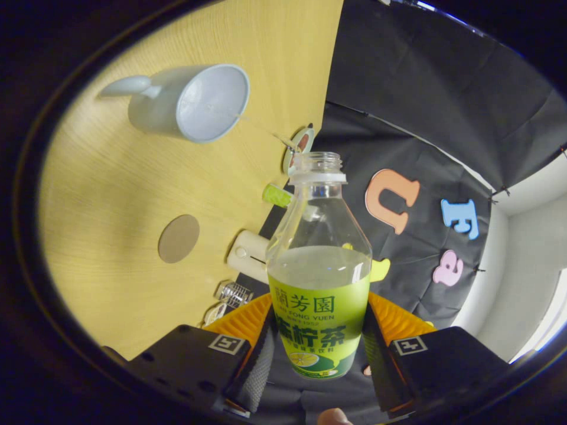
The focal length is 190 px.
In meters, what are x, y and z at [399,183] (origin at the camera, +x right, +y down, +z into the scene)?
(0.562, -0.168, 0.801)

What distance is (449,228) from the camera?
2.491 feet

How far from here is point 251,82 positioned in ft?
0.911

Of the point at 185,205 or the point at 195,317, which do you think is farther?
the point at 195,317

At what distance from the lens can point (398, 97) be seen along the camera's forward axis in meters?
0.621

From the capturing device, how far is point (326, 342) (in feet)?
0.269

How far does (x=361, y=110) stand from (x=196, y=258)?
1.055 metres

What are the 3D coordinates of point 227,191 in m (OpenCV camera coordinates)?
(-0.148, -0.061, 0.477)

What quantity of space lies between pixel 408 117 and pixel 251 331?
3.603ft

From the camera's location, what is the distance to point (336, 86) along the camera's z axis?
0.732 metres

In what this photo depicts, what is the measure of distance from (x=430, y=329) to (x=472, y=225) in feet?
4.229

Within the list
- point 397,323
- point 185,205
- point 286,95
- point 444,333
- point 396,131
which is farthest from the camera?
point 396,131

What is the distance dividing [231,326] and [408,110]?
3.546ft

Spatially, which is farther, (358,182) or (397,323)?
(358,182)

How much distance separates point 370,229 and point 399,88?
818 mm

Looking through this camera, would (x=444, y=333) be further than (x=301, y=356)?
No

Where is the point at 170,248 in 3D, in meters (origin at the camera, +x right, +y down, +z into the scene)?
(-0.240, 0.081, 0.335)

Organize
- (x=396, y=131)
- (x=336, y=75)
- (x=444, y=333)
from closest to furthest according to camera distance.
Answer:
(x=444, y=333) < (x=336, y=75) < (x=396, y=131)

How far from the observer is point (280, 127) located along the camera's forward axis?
0.539 meters

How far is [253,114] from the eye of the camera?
370 millimetres

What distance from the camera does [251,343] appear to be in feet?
0.227

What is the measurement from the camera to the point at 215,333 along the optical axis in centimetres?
7.0
